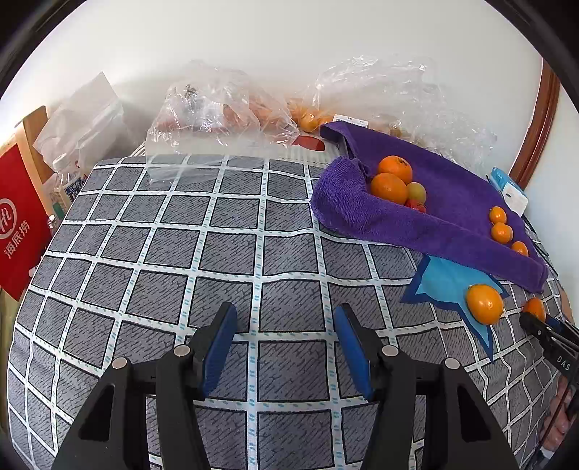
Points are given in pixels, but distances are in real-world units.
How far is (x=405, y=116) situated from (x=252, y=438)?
0.49 metres

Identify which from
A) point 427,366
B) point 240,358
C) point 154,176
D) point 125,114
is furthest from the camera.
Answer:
point 125,114

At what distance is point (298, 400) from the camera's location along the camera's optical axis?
0.302 feet

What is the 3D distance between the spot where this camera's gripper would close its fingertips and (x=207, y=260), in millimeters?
60

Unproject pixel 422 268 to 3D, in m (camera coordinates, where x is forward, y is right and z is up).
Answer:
(0.161, 0.114, -0.015)

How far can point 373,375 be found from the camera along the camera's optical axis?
0.209 ft

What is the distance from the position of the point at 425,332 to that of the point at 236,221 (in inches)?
6.27

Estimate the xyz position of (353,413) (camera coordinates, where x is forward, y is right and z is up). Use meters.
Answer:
(0.088, 0.034, -0.083)

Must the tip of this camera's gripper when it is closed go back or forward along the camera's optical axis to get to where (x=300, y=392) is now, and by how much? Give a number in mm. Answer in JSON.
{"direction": "back", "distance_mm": 36}

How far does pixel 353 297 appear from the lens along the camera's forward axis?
0.14 meters

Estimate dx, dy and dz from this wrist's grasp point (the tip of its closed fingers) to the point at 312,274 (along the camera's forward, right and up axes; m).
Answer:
(0.009, 0.017, 0.020)

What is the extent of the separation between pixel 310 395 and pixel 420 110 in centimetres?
47.8

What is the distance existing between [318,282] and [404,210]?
0.281ft

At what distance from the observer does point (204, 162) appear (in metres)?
0.20

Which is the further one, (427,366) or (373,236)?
(373,236)

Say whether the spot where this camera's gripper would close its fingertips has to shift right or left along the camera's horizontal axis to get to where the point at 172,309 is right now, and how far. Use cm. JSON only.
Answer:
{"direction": "left", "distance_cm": 6.6}

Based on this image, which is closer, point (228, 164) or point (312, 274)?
point (312, 274)

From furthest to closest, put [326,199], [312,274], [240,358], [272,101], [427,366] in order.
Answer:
[272,101], [326,199], [312,274], [240,358], [427,366]

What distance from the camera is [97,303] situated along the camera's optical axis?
103 mm

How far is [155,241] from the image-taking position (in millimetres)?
144

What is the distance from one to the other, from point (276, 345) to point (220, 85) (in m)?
0.32

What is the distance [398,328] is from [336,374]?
52 mm

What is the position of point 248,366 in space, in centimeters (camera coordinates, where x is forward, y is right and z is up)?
(10.2, -1.9, -5.9)

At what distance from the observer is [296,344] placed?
0.365ft

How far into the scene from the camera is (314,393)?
9.5 cm

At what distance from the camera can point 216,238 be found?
0.15 m
